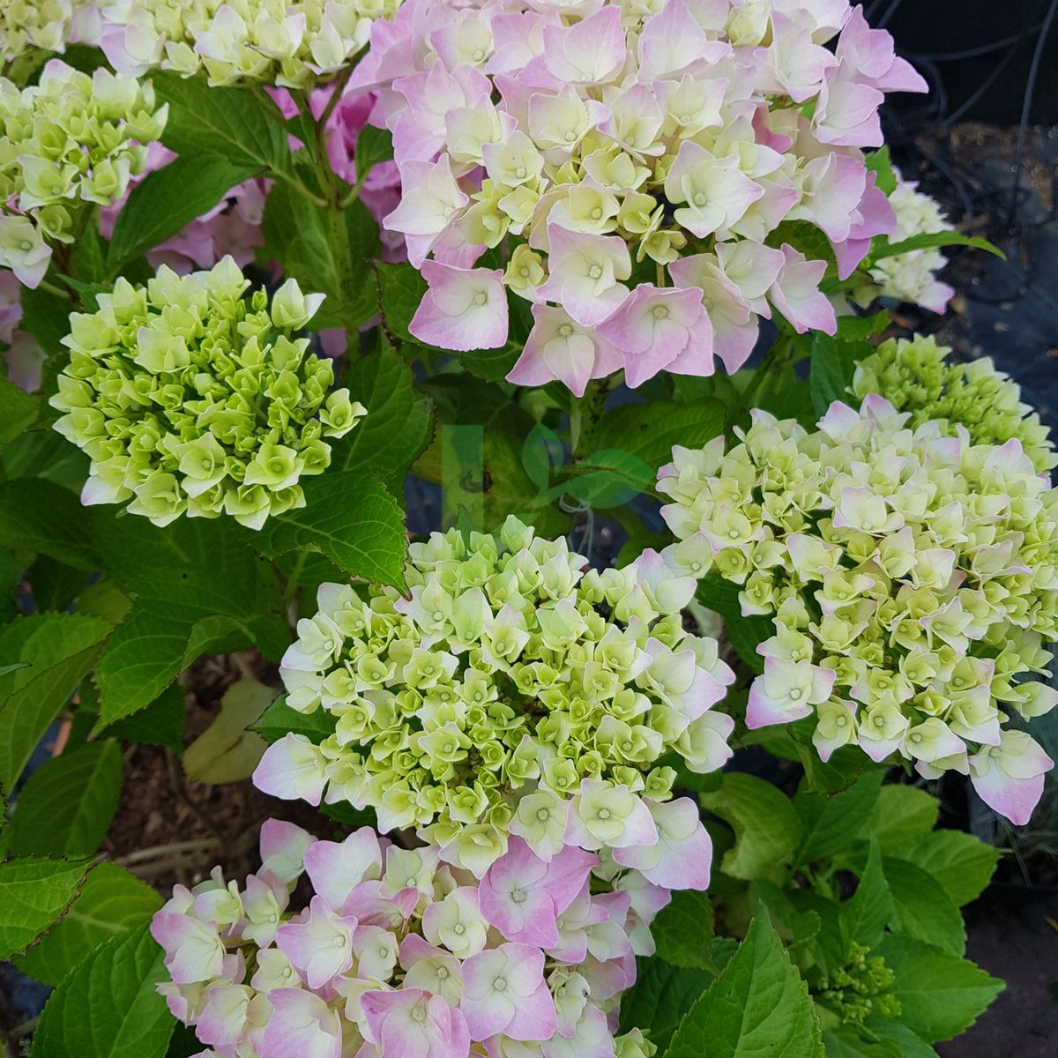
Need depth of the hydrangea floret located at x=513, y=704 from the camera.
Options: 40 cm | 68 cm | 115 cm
40 cm
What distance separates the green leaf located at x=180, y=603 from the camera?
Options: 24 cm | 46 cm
46 cm
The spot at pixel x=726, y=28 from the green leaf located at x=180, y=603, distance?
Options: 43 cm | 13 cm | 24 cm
24 cm
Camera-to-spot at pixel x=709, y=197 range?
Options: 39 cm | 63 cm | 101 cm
39 cm
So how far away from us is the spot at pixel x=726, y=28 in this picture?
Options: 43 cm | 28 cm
43 cm
